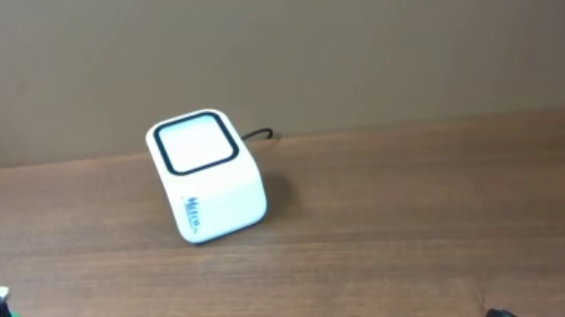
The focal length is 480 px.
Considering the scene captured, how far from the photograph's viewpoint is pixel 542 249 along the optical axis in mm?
376

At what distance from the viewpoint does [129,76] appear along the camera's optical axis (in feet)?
2.037

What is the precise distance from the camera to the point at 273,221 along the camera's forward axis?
0.466 meters

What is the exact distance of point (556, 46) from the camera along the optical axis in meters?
0.556

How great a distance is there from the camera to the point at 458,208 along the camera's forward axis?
0.440 m

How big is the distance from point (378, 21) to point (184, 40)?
0.234 meters

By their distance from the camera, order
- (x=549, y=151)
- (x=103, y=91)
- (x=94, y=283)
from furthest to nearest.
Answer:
(x=103, y=91) → (x=549, y=151) → (x=94, y=283)

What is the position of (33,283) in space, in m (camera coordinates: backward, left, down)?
(-0.435, 0.235, 0.118)

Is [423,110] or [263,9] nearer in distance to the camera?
[263,9]

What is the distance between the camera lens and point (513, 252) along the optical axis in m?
0.379

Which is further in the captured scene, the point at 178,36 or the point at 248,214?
the point at 178,36

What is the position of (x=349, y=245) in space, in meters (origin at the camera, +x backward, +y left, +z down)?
(-0.416, -0.056, 0.074)

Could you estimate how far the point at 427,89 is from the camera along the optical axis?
0.593 m

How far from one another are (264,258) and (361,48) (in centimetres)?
29.0

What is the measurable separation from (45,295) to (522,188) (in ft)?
1.450

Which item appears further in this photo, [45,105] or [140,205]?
[45,105]

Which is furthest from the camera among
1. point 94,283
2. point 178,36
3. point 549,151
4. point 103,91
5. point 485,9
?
point 103,91

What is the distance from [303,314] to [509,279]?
14.9 cm

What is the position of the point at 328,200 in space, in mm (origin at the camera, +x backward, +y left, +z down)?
(-484, -44, 42)

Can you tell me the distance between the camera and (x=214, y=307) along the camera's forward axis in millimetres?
372

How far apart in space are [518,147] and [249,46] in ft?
1.046

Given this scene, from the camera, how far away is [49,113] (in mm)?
660

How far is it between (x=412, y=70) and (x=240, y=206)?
0.277 meters
